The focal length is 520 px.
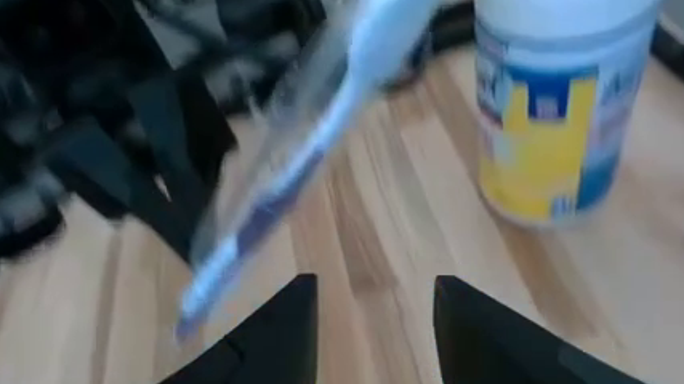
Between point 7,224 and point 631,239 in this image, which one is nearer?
point 7,224

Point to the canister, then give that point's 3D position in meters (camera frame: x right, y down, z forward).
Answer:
(567,69), at (0.134, -0.073, 0.316)

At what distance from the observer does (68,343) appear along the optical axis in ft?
1.507

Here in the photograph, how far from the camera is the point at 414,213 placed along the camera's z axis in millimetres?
476

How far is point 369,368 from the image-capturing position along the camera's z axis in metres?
0.387

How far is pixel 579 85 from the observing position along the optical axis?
323mm

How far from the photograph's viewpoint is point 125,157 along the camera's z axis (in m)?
0.214

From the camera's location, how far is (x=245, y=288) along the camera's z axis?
459 millimetres

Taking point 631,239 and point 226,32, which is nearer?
point 226,32

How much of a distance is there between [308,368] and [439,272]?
355 millimetres

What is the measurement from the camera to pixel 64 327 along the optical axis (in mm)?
473

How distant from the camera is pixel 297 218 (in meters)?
0.501

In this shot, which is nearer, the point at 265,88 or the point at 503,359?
the point at 503,359

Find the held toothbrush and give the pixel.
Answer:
(391, 26)

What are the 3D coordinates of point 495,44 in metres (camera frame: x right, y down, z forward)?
(0.096, -0.093, 0.331)

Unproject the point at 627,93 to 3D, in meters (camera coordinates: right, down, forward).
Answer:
(0.183, -0.063, 0.341)

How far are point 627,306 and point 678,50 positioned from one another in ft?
0.922

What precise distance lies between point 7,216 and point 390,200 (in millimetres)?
328

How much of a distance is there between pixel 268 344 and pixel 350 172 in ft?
1.502
